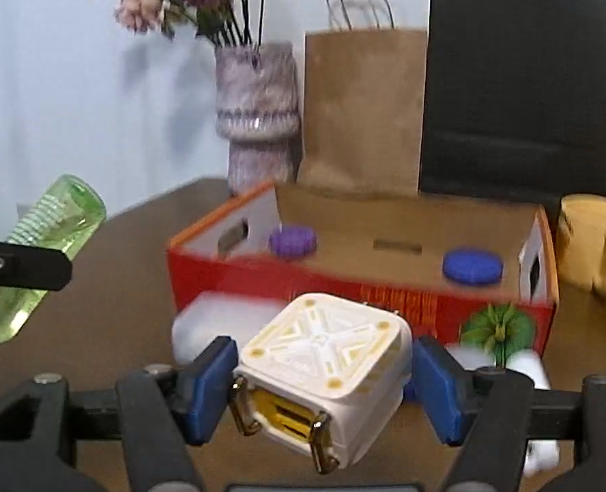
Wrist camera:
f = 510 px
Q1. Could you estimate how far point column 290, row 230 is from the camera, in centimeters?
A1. It's 60.0 cm away.

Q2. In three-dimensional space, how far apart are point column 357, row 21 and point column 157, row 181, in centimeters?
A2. Looks like 54.6 cm.

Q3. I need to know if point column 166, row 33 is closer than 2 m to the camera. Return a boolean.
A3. true

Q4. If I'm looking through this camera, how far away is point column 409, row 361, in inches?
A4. Somewhere near 5.4 in.

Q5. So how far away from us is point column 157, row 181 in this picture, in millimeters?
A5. I'd estimate 1045 mm.

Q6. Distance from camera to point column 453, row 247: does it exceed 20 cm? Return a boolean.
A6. true

